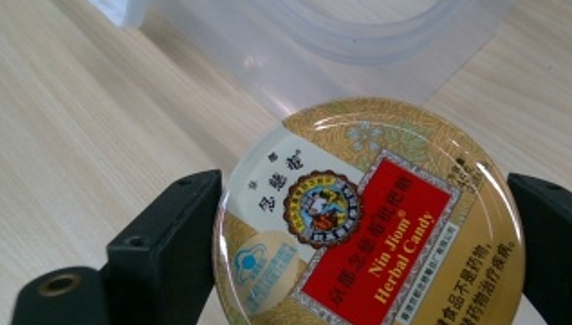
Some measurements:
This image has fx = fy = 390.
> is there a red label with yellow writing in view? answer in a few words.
yes, there is
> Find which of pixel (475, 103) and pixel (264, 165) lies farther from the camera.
Pixel (475, 103).
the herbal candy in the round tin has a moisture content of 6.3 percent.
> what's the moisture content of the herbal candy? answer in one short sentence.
the herbal candy's moisture content is 6.3 percent.
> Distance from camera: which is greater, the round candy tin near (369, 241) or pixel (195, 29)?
Pixel (195, 29).
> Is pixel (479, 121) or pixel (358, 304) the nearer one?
Pixel (358, 304).
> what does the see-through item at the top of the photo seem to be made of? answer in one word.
plastic
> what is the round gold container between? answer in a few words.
the two black gripper fingers
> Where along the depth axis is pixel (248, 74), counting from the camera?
10.0 inches.
